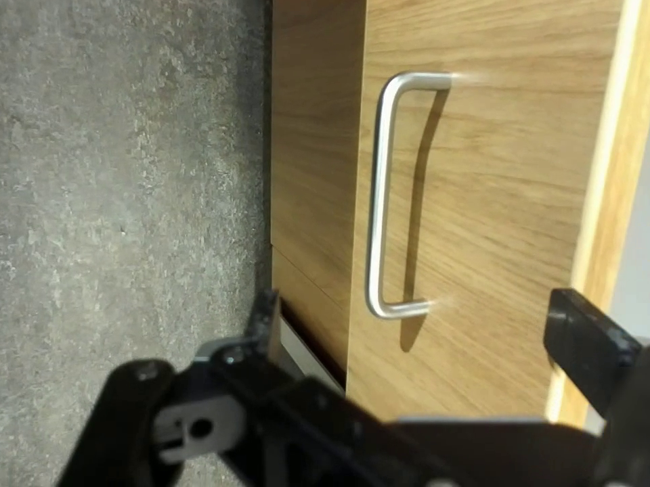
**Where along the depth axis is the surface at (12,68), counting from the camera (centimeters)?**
76.6 centimetres

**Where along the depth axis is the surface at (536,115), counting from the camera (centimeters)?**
17.0 centimetres

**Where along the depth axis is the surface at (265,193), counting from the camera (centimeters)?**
98.5 centimetres

